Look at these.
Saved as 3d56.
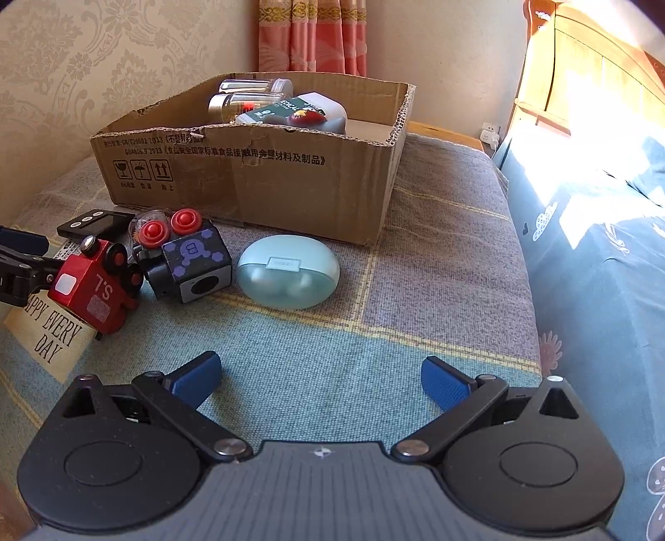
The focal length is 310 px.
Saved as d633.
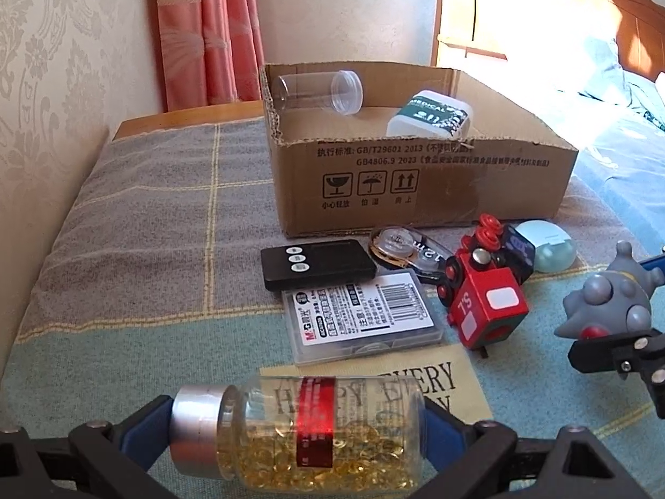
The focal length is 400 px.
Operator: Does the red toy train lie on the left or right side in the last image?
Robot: right
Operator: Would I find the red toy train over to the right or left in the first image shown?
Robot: left
